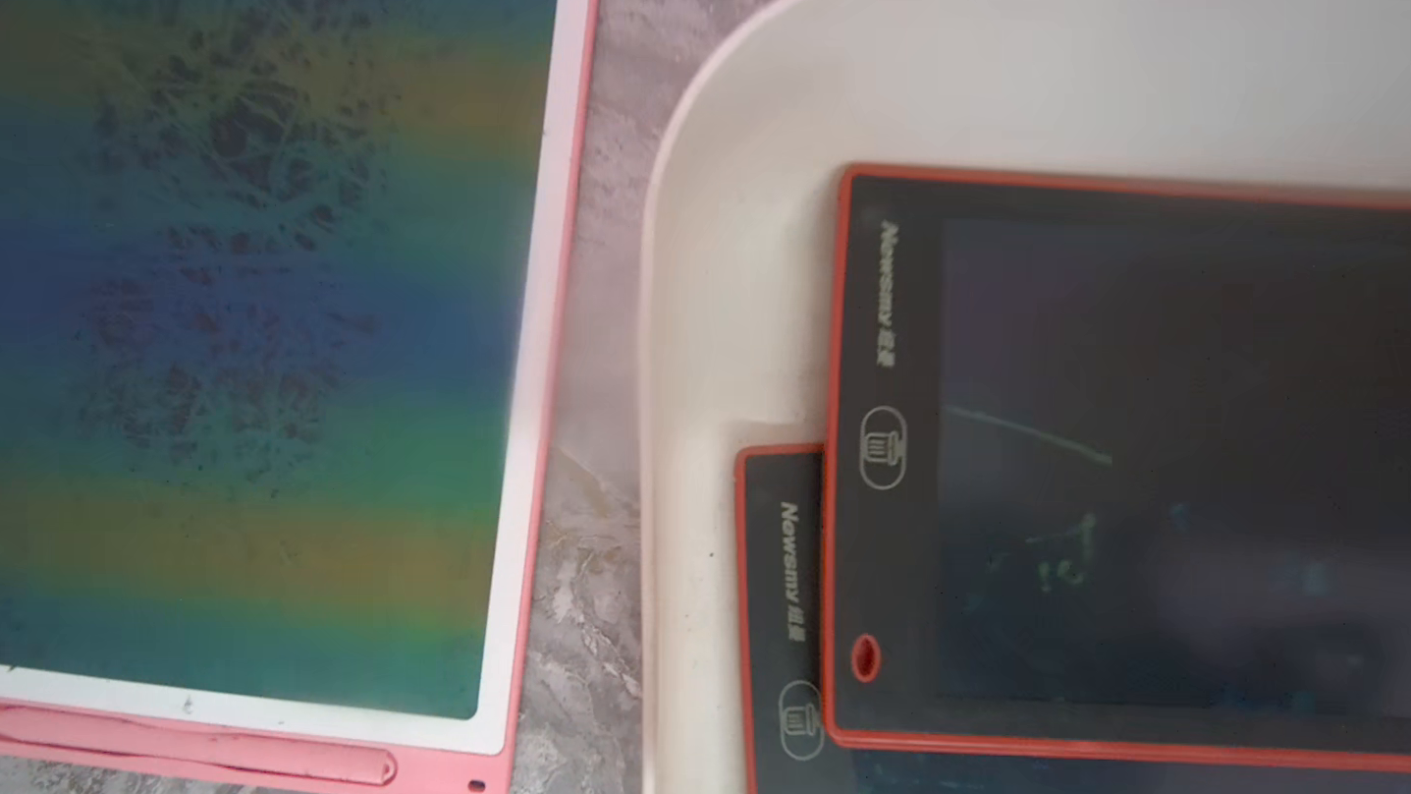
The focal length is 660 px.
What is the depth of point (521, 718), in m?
0.196
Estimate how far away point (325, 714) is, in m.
0.190
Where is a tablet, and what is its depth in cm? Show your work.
Pixel: (1209, 480)
Edge pixels: (1203, 761), (1228, 191)
Size in pixels = sqrt((1228 - 1203)^2 + (761 - 191)^2) = 571 px
True size ≈ 15.0 cm
Depth = focal length * true size / size in pixels = 660 * 15.0 / 571 = 17.3 cm
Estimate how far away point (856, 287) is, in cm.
18.1
